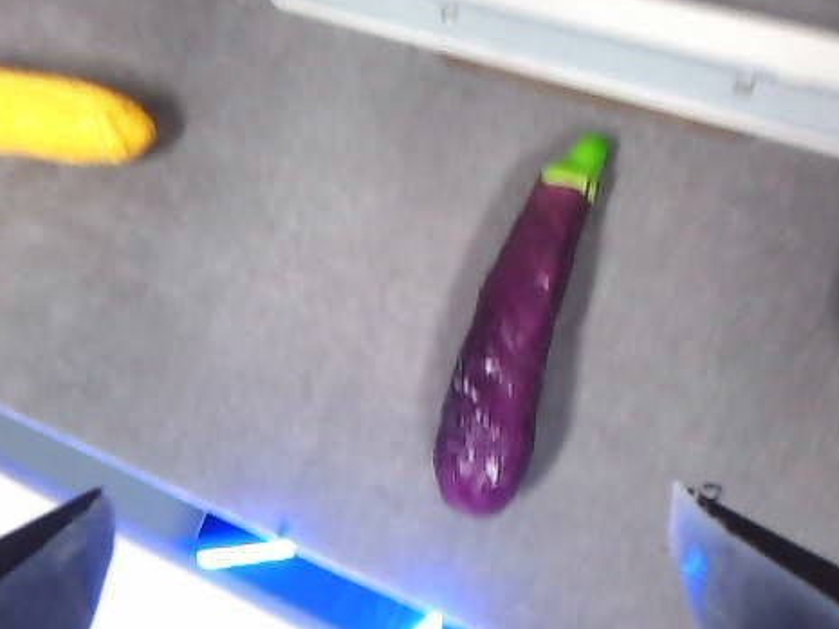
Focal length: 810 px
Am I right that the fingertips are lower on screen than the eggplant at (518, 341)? Yes.
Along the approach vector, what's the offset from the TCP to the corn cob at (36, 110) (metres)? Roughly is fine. 0.30 metres.
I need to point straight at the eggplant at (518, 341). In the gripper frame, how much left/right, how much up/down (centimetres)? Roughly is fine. Right by 5 centimetres and down by 4 centimetres.
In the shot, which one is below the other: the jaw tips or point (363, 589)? Point (363, 589).
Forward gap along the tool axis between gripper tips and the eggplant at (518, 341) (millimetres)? 193 millimetres.
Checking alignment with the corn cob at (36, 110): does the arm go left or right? Left.
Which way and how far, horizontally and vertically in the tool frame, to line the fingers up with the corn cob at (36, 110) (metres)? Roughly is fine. Left by 0.18 metres and up by 0.04 metres.
